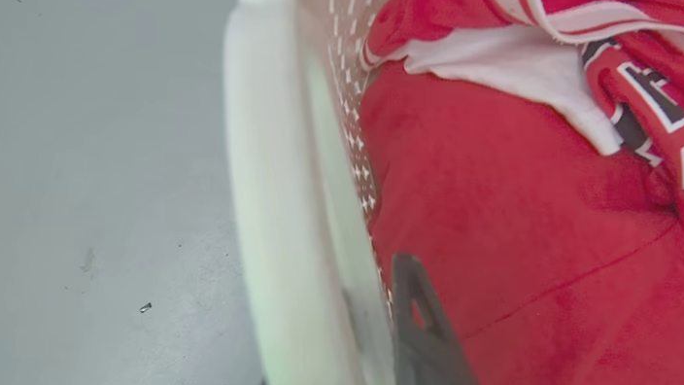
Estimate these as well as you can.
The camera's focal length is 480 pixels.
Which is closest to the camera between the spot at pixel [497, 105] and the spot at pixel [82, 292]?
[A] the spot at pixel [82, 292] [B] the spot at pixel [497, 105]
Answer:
[B] the spot at pixel [497, 105]
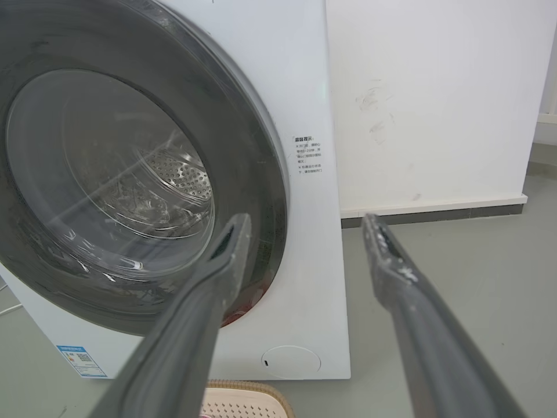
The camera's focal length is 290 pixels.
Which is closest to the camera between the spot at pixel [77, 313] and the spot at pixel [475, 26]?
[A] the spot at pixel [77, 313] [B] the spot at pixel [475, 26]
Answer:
[A] the spot at pixel [77, 313]
